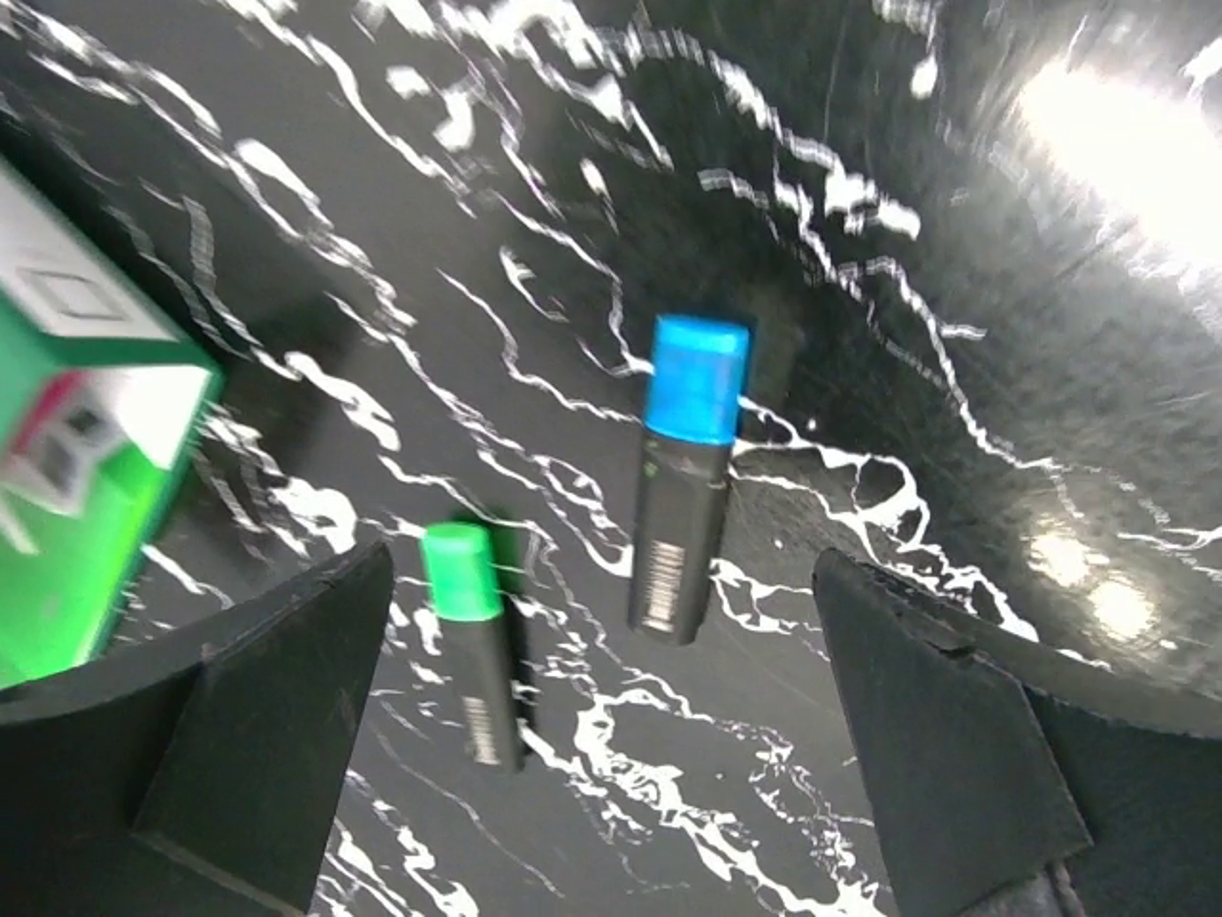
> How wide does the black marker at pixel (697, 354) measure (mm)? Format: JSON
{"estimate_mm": 25}
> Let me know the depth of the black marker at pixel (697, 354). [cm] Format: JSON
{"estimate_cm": 21}
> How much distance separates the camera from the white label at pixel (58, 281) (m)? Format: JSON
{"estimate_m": 0.26}
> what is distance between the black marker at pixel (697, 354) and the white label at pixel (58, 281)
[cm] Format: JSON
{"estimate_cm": 22}
